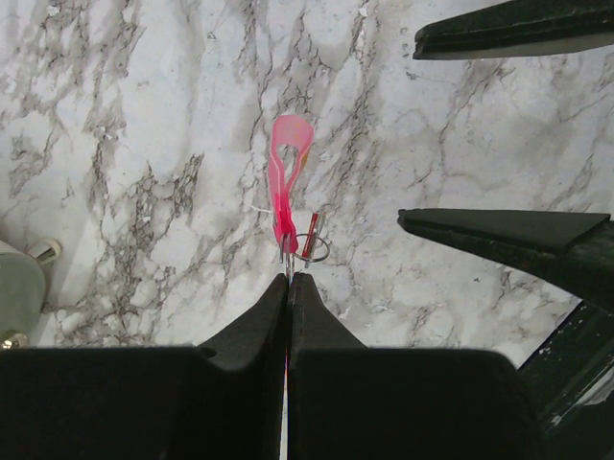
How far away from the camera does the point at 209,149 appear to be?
35.6 centimetres

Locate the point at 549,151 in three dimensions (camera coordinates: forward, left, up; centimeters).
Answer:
(32.1, -20.6, 7.2)

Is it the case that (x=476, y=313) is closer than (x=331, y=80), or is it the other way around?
(x=331, y=80)

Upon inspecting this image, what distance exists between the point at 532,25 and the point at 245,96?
0.938ft

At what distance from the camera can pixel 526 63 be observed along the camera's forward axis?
306mm

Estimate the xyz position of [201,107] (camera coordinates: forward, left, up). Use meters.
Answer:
(0.347, 0.101, 0.118)

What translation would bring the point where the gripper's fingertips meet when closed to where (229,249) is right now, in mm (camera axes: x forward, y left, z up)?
(230, 74, 4)

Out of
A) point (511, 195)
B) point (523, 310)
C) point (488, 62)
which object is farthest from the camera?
point (523, 310)

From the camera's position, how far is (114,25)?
1.108 ft

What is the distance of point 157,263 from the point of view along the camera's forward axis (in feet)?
1.290

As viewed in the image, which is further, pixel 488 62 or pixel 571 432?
pixel 571 432

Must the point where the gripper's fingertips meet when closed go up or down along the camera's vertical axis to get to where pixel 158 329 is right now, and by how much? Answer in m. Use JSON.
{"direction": "down", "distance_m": 0.086}

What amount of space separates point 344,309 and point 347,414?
357mm

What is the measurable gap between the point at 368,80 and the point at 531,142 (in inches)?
5.87

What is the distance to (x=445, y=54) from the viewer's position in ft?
0.346

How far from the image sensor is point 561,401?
0.376 metres

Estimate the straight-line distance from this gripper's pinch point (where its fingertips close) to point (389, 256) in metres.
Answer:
0.227

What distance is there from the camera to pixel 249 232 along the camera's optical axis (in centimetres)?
37.2

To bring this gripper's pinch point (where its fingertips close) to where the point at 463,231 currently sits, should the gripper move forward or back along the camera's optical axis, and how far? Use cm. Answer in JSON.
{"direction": "back", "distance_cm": 4.4}

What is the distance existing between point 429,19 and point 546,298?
0.273 m

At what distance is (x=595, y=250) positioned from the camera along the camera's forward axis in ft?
0.293

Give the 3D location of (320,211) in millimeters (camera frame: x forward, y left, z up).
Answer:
(358, -10, 23)

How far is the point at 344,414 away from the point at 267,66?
0.345 metres

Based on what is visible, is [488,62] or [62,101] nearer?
[488,62]

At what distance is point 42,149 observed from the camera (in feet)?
1.237

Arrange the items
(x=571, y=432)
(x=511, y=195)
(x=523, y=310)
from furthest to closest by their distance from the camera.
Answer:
(x=571, y=432), (x=523, y=310), (x=511, y=195)

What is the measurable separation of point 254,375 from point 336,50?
325mm
